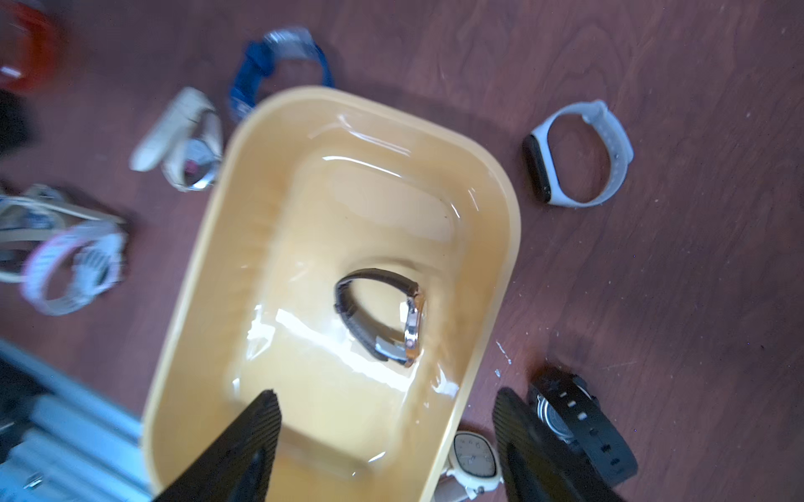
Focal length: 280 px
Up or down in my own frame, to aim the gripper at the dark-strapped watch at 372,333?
down
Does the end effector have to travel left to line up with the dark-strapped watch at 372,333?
Yes.
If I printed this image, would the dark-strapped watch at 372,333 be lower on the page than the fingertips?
No.
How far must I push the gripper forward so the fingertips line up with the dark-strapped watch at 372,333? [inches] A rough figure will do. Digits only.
4
